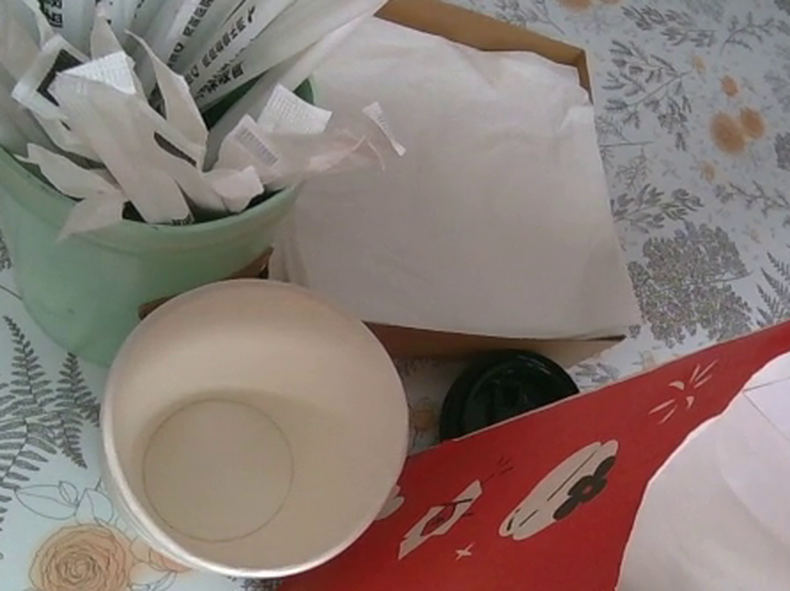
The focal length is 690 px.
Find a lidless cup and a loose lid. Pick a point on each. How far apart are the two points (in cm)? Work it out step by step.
Lidless cup: pixel (254, 425), depth ≈ 30.4 cm
Loose lid: pixel (507, 390), depth ≈ 39.2 cm
Offset in the image plane ≈ 11.7 cm
Depth offset = 39.2 − 30.4 = 8.8 cm
Straight-line distance = √(offset in the image plane² + depth offset²) = √(11.7² + 8.8²) = 14.6 cm
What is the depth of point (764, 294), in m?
0.57
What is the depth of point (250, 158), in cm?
16.3
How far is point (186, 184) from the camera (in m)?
0.18
